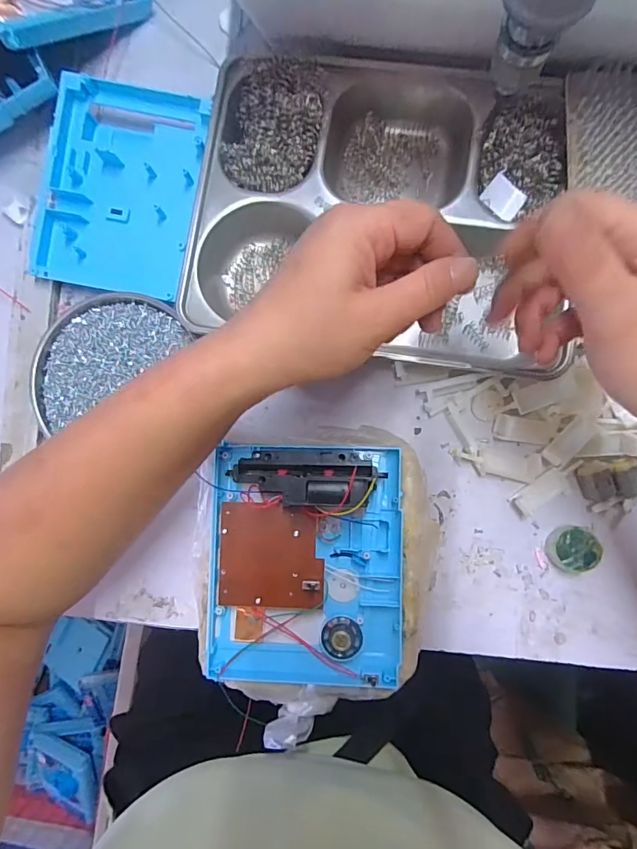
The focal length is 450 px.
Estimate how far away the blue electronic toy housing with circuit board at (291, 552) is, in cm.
30.7
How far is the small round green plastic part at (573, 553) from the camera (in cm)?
33.1
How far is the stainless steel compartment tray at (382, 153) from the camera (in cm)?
33.8
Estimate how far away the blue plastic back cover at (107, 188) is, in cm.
35.8
